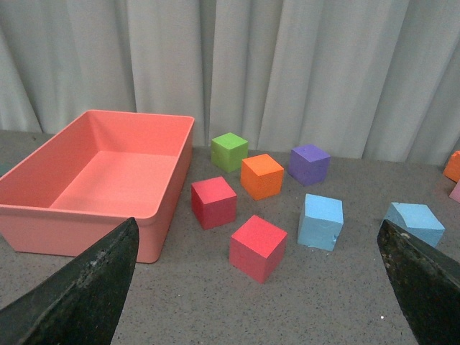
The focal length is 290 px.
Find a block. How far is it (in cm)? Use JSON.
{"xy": [257, 244], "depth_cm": 39.4}
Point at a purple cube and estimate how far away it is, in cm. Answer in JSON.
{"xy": [309, 162], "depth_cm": 58.2}
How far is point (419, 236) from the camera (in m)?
0.447
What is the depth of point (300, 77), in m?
0.617
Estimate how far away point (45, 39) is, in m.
0.644
